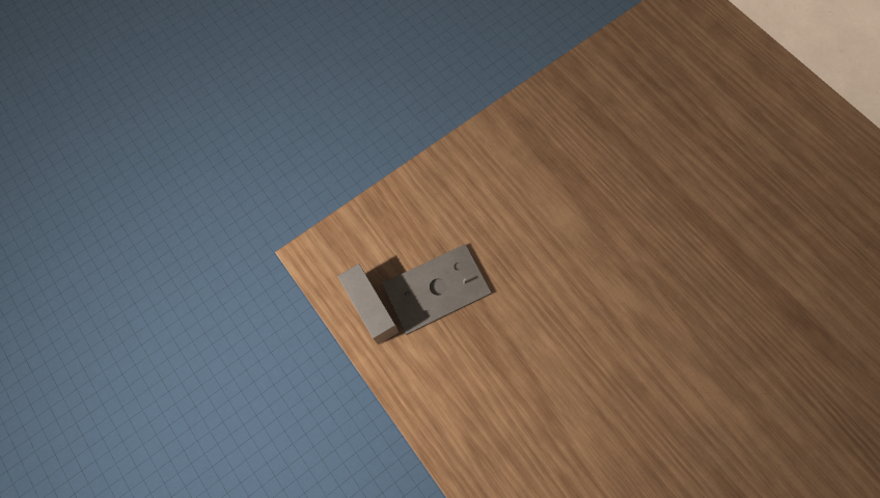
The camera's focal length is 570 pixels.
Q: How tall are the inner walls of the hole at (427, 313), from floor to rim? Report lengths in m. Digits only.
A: 0.004
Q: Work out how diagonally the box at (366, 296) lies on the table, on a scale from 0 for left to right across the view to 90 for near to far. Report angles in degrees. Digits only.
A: 59
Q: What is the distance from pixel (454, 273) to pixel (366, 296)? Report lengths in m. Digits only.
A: 0.164
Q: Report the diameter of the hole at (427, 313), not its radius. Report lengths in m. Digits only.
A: 0.014
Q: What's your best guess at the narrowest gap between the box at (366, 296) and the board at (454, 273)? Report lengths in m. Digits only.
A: 0.009
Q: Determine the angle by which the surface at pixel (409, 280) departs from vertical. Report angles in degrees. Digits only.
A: 90
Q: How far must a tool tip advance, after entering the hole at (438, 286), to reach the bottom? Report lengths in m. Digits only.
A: 0.009
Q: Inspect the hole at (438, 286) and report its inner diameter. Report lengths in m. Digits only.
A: 0.031
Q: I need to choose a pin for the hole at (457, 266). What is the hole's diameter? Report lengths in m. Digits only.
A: 0.014
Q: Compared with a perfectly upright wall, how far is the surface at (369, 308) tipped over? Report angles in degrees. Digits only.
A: 90
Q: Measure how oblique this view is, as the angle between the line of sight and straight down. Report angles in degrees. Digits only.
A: 19
